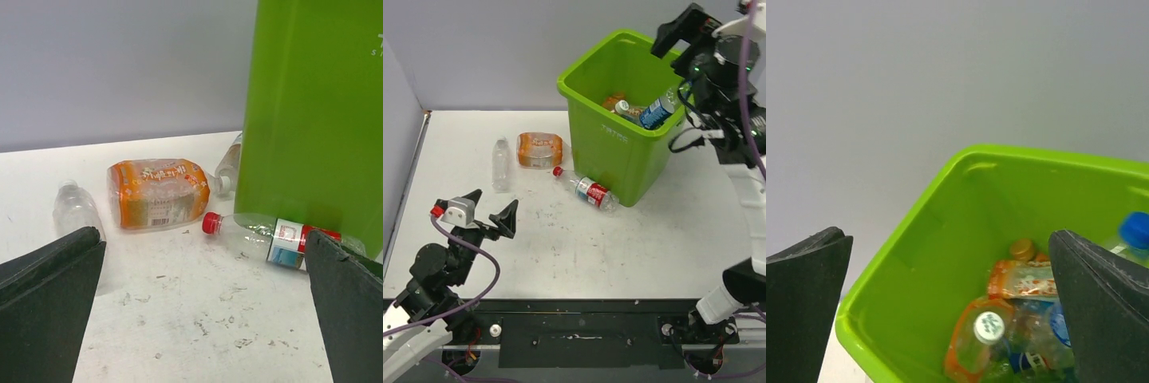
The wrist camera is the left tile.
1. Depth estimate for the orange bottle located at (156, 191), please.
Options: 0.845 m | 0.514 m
0.514 m
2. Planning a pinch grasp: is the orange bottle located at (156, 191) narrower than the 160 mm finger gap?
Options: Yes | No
Yes
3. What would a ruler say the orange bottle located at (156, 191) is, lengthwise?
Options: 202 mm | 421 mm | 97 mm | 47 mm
202 mm
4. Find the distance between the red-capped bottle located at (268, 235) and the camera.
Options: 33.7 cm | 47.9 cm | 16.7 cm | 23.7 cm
47.9 cm
